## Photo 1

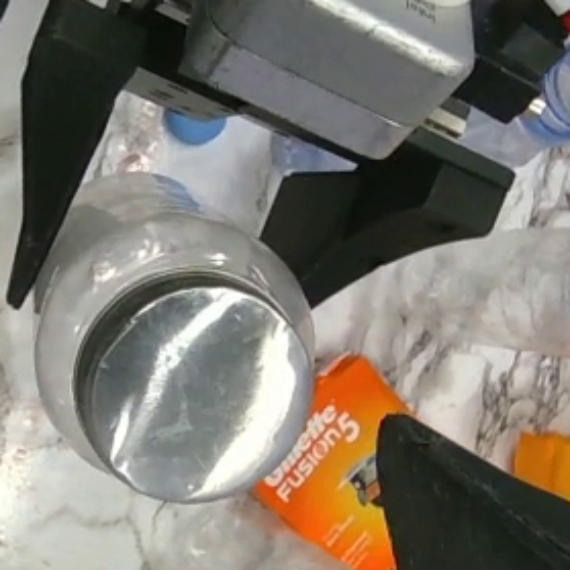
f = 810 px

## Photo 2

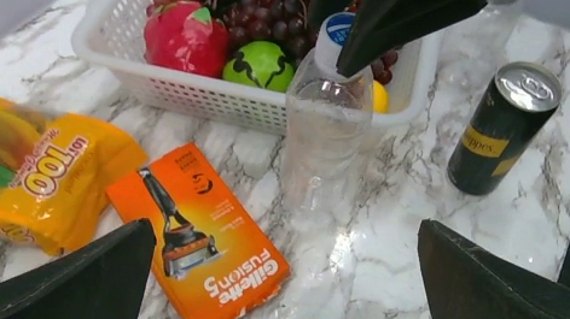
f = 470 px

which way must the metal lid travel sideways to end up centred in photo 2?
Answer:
left
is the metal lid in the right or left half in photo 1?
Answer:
left
